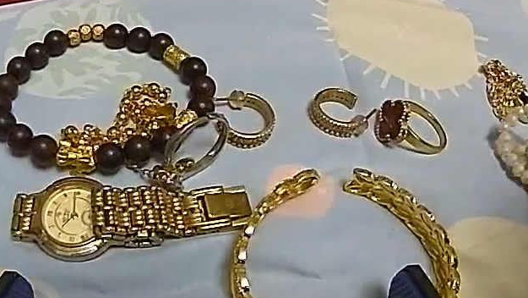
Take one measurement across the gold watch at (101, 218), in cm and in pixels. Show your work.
Real size ≈ 6.2 cm
Edges: (12, 218), (248, 218)
Size in pixels = 248 − 12 = 236 px
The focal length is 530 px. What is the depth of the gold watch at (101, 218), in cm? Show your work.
Depth = focal length × real size ÷ size in pixels = 530 × 6.2 ÷ 236 = 13.9 cm
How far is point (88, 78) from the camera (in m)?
0.161
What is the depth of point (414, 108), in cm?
16.2
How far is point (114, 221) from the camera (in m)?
0.127
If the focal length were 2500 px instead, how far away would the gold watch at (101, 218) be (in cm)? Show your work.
Depth = focal length × real size ÷ size in pixels = 2500 × 6.2 ÷ 236 = 65.7 cm
